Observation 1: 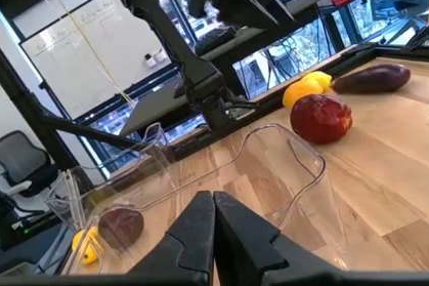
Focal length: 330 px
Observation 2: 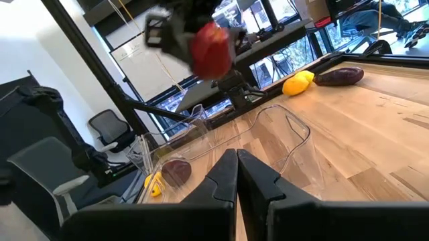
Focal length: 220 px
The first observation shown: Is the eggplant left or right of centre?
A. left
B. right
B. right
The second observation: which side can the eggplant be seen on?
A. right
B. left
A. right
